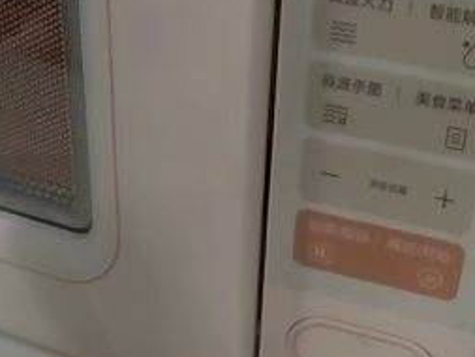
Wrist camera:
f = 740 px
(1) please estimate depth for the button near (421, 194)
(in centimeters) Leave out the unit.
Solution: 23.7
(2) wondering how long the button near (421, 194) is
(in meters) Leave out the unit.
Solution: 0.058
